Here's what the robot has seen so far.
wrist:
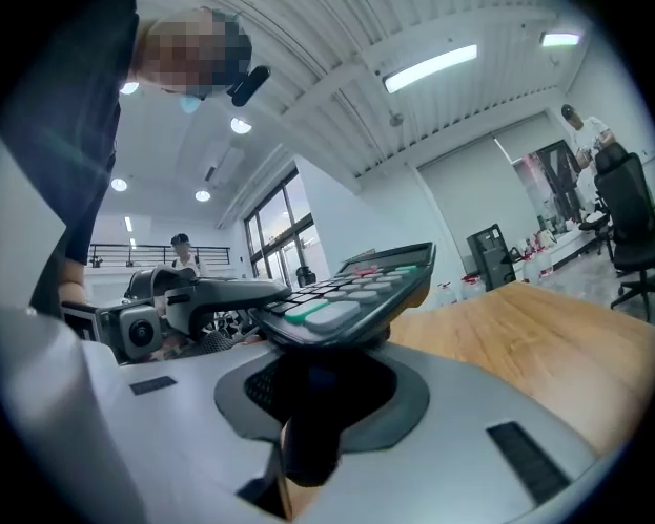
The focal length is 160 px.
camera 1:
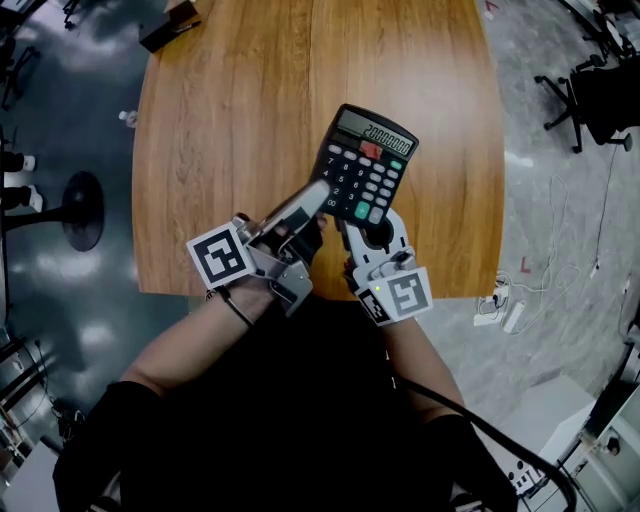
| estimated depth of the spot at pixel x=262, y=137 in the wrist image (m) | 3.3 |
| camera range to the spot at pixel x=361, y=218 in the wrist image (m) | 3.0 |
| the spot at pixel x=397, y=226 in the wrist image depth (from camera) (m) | 2.6 |
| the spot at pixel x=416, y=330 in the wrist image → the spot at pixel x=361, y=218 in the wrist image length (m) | 2.7 |
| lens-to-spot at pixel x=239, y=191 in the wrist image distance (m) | 4.8 |
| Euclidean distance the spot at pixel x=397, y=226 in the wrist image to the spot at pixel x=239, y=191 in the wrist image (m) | 5.1 |
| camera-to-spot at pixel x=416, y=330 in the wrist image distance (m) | 0.5 |
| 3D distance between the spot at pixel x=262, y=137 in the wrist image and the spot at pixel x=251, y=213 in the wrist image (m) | 3.0 |
